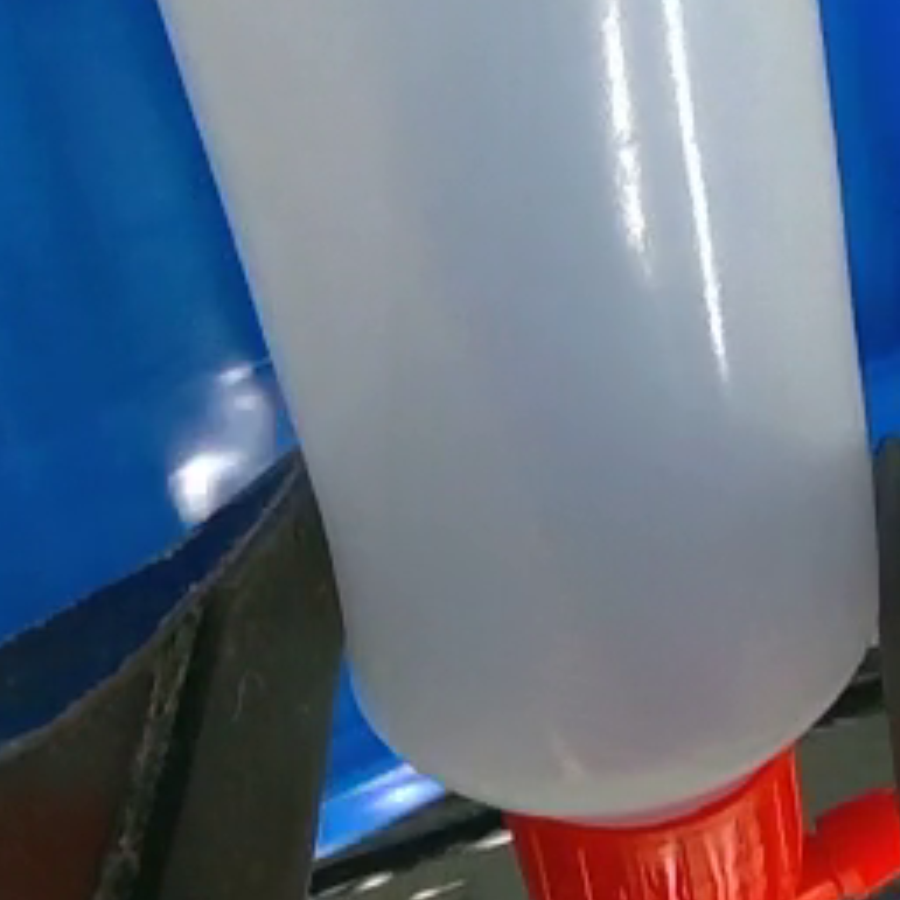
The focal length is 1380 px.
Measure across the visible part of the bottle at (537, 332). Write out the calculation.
Physical span ≈ 4.9 cm
Edges: (280, 375), (847, 281)
Span in pixels = √((847 − 280)² + (375 − 281)²) = 575 px
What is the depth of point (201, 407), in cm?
28.9
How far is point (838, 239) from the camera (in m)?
0.123
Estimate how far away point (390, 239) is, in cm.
10.4
